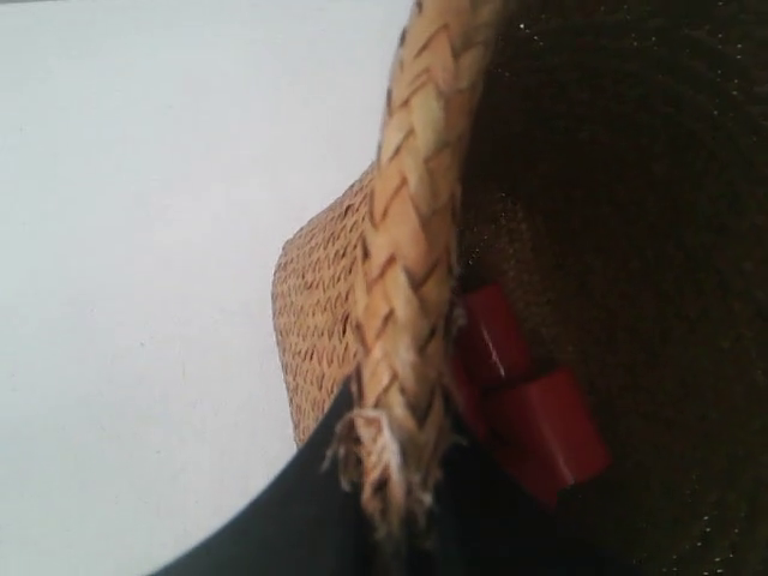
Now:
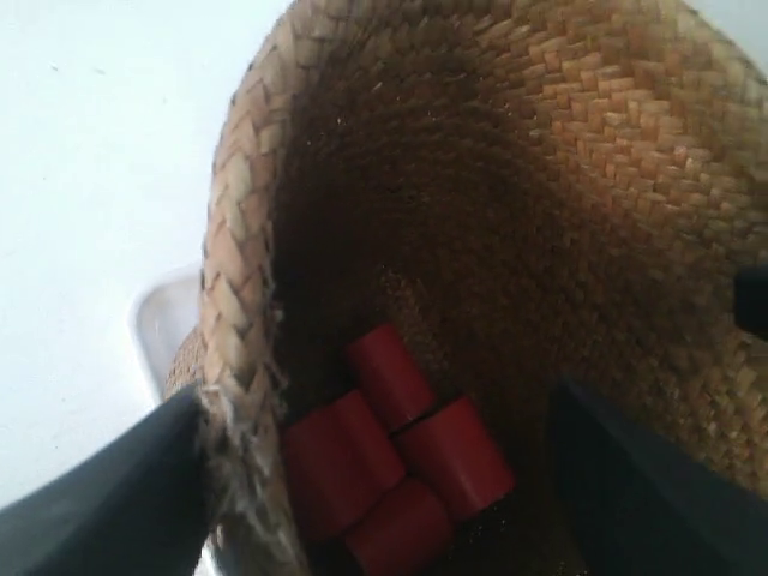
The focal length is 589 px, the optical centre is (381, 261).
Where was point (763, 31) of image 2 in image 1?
out of view
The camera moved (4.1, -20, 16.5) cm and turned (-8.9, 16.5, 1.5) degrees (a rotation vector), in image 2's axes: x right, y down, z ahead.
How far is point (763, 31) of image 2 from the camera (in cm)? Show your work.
In image 1: out of view, so can't triangulate
Depth by eye ≈ 56.7 cm
